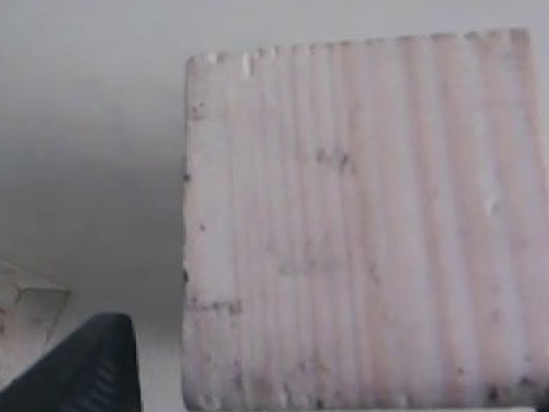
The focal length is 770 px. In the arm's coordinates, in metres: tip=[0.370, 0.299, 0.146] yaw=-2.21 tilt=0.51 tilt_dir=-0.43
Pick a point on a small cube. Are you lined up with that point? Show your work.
Small cube: at (371, 251)
Spot straight below the gripper: (339, 368)
Gap right in the picture ≈ 0.005 m
Gap up in the picture ≈ 0.018 m
Picture right, in the arm's axes = (cos(yaw), sin(yaw)) = (cos(-2.21), sin(-2.21)) = (-0.597, -0.803)
Picture up, in the arm's axes = (-sin(yaw), cos(yaw)) = (0.803, -0.597)
Move = gap right × picture right + gap up × picture up = 0.005 × (-0.597, -0.803) + 0.018 × (0.803, -0.597) = (0.011, -0.015) m
New position = tip + move = (0.370, 0.299) + (0.011, -0.015) = (0.381, 0.284) m
Distance to move = √(0.011² + (-0.015)²) = 0.019 m
Lined up (within 0.02 m)? 0.019 < 0.02, so yes
